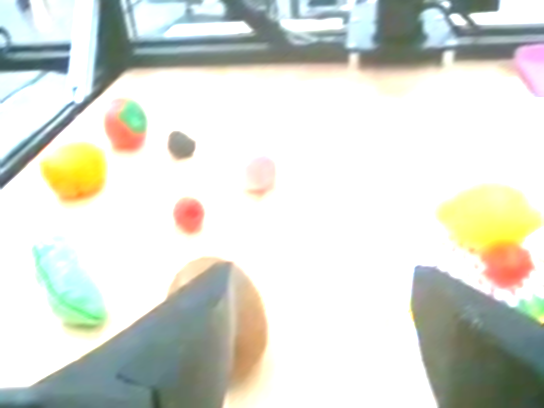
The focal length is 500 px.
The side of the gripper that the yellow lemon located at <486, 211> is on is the right.
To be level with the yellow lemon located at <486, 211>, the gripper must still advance 17.8 cm.
